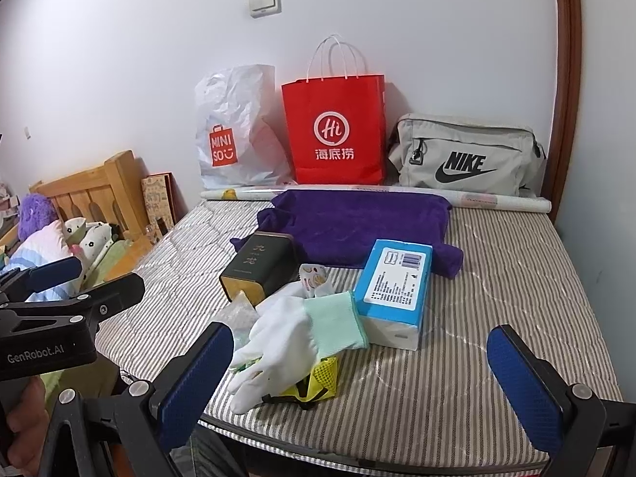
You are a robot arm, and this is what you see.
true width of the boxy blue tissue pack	3.5 in
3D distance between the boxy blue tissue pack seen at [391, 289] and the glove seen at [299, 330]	5.0 in
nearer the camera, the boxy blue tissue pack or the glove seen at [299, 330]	the glove
